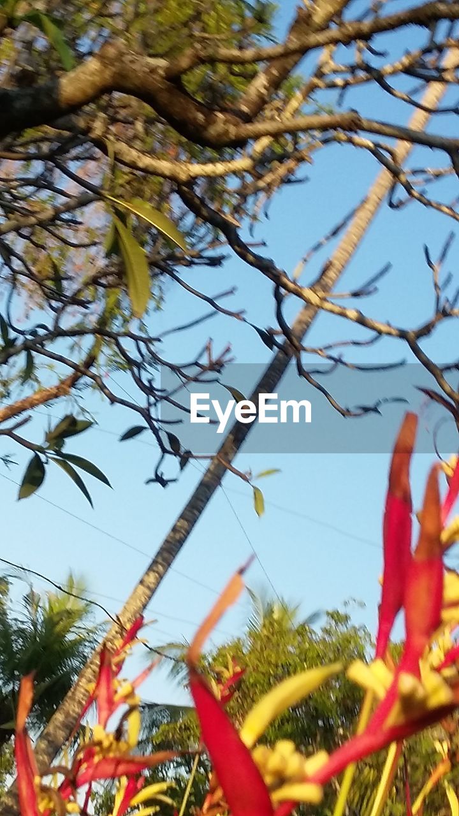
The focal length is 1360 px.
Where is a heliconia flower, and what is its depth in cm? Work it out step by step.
Pixel: (418, 617)
Opposite edges: (398, 717), (435, 468)
Apparent span = sqrt((435 - 398)^2 + (717 - 468)^2) = 252 px
Actual span ≈ 8.9 cm
Depth = focal length * actual span / apparent span = 1360 * 8.9 / 252 = 48.0 cm
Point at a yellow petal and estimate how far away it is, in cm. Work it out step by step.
Pixel: (284, 700)
Opposite edges: (240, 734), (338, 663)
Apparent span = sqrt((338 - 240)^2 + (734 - 663)^2) = 121 px
Actual span ≈ 4.1 cm
Depth = focal length * actual span / apparent span = 1360 * 4.1 / 121 = 46.1 cm
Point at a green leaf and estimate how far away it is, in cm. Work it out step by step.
Pixel: (134, 268)
Opposite edges: (115, 215), (143, 313)
Apparent span = sqrt((143 - 115)^2 + (313 - 215)^2) = 102 px
Actual span ≈ 11.9 cm
Depth = focal length * actual span / apparent span = 1360 * 11.9 / 102 = 158.7 cm
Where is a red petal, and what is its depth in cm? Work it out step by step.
Pixel: (397, 531)
Opposite edges: (382, 657), (408, 414)
Apparent span = sqrt((408 - 382)^2 + (657 - 414)^2) = 244 px
Actual span ≈ 9.0 cm
Depth = focal length * actual span / apparent span = 1360 * 9.0 / 244 = 50.2 cm
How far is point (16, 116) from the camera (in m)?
1.518
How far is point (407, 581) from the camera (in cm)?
48.6
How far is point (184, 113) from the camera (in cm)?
155.4
